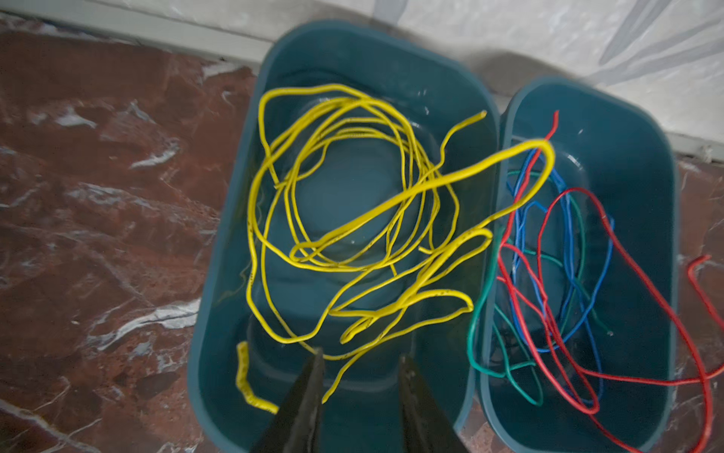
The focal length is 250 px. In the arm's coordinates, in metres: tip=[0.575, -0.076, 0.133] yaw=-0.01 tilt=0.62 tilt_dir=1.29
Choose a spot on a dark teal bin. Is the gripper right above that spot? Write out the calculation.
Dark teal bin: at (614, 157)
Going straight down, the gripper lands at: (332, 314)
Error right in the image ~ 0.255 m
Error up in the image ~ 0.125 m
Image right, in the arm's axes = (cos(yaw), sin(yaw)) = (cos(-0.01), sin(-0.01)) = (1.000, -0.010)
Image up, in the arm's axes = (-sin(yaw), cos(yaw)) = (0.010, 1.000)
Move = error right * image right + error up * image up = 0.255 * (1.000, -0.010) + 0.125 * (0.010, 1.000) = (0.256, 0.122) m
Target = tip + move = (0.575, -0.076) + (0.256, 0.122) = (0.831, 0.046) m
Length of the move = sqrt(0.256**2 + 0.122**2) = 0.284 m
Lined up (within 0.02 m)? 0.284 >= 0.02, so no
